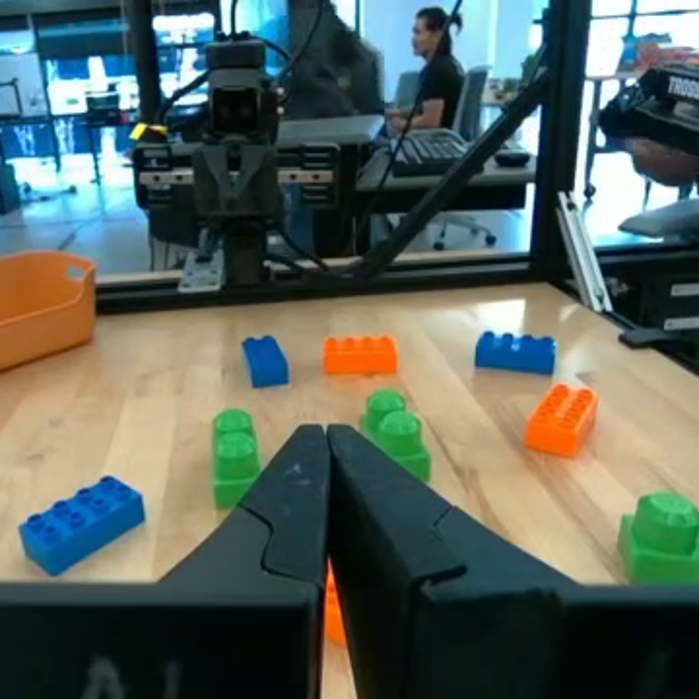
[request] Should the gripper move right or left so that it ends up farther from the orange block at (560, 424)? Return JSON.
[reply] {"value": "left"}
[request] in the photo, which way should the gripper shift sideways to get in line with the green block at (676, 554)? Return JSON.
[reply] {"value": "right"}
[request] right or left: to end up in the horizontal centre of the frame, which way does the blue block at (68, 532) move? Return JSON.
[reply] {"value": "right"}
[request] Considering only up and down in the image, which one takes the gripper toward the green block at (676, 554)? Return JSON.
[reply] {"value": "down"}
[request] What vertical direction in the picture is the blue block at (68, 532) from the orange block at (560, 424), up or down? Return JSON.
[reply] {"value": "down"}
